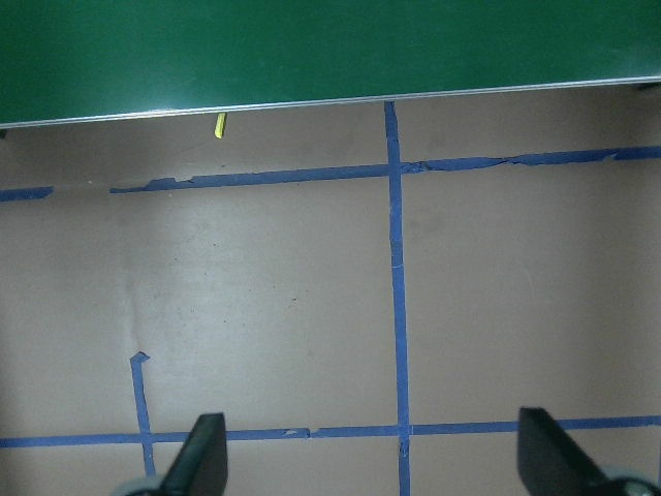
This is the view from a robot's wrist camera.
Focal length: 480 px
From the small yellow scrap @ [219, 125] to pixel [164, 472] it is 13 inches.
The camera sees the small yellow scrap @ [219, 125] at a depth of 16 inches.
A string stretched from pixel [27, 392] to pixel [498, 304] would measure 18 inches.
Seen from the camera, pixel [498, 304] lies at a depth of 17 inches.
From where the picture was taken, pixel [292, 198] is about 16 inches away.
